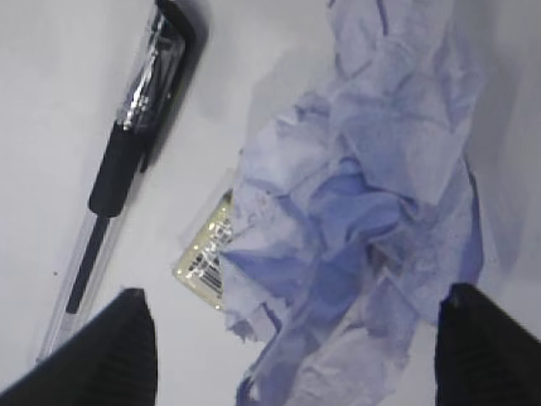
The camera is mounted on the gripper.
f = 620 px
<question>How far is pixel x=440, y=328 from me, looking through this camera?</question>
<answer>About 0.116 metres from the camera.</answer>
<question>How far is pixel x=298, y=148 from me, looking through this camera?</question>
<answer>About 0.146 metres from the camera.</answer>
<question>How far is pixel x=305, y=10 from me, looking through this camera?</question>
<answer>About 0.160 metres from the camera.</answer>
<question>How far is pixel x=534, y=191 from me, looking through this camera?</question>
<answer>About 0.160 metres from the camera.</answer>
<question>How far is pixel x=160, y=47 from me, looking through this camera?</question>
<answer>About 0.168 metres from the camera.</answer>
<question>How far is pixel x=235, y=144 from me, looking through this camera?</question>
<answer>About 0.181 metres from the camera.</answer>
